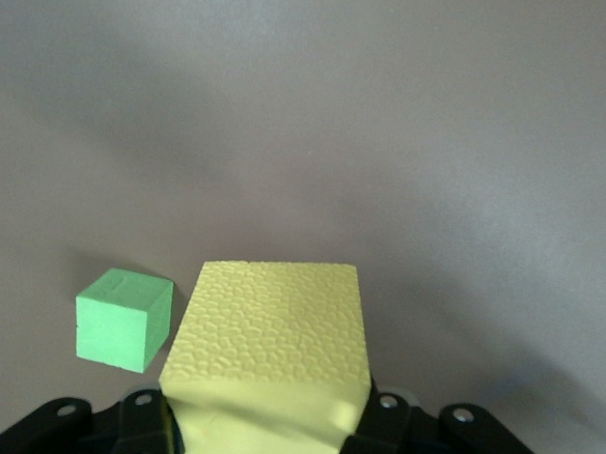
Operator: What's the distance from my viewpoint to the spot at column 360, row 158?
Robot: 337 millimeters
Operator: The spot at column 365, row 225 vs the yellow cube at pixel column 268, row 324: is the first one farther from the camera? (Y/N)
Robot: Y
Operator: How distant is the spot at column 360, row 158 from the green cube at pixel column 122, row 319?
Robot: 236 millimeters
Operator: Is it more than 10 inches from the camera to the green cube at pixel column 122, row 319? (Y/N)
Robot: Y
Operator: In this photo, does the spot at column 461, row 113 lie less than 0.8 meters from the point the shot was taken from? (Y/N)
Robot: Y
